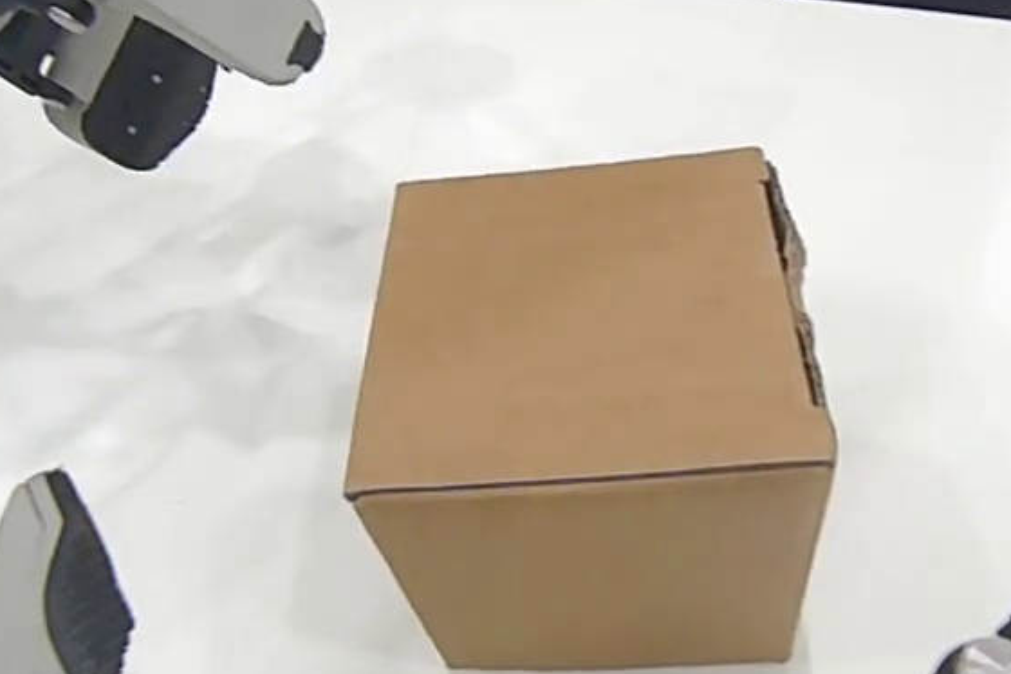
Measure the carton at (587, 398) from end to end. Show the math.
Physical size ≈ 11.1 cm
Edges: (578, 167), (598, 667)
Size in pixels = √((598 − 578)² + (667 − 167)²) = 500 px
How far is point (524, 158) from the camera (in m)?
0.338
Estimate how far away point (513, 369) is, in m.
0.158
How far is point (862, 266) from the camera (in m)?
0.278
